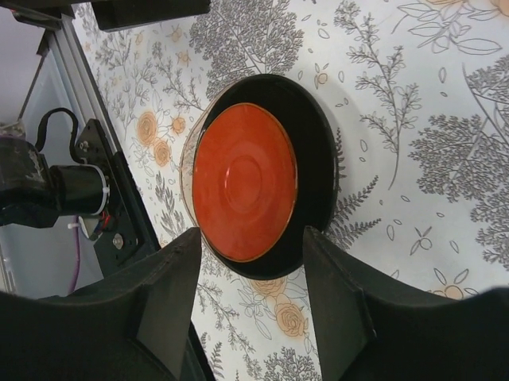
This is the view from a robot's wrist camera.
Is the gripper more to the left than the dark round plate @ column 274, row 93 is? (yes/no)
yes
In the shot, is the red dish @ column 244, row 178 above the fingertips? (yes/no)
Yes.
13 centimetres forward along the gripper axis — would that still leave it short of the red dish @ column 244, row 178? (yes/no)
no
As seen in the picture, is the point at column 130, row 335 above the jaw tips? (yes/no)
No.
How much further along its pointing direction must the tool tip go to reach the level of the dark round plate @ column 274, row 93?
Estimated 0.107 metres.
